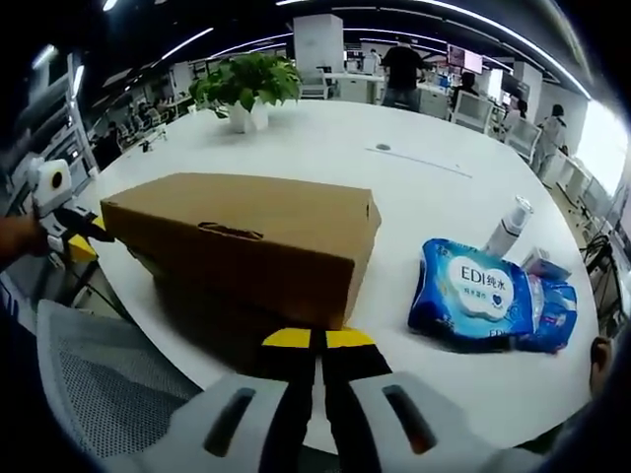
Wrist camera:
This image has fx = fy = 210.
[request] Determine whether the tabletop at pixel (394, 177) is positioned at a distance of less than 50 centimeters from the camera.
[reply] yes
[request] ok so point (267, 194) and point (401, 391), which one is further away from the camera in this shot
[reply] point (267, 194)
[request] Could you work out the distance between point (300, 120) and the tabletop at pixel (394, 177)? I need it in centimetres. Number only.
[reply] 48.4
